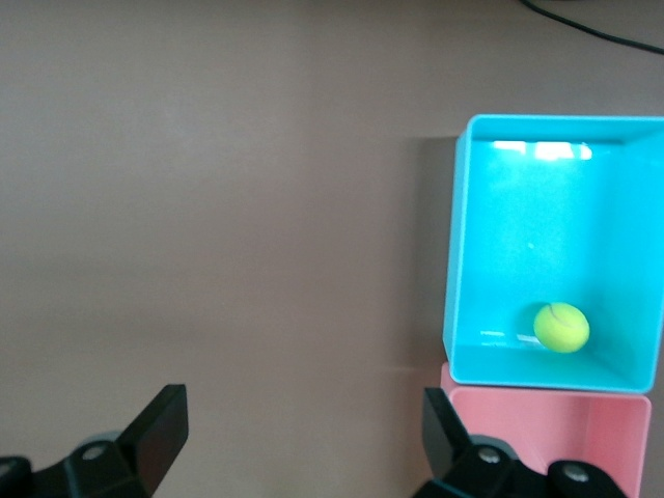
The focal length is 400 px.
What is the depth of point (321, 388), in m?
0.613
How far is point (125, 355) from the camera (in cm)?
62.6
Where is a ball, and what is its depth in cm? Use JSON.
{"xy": [561, 327], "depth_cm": 53.2}
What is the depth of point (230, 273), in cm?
59.5
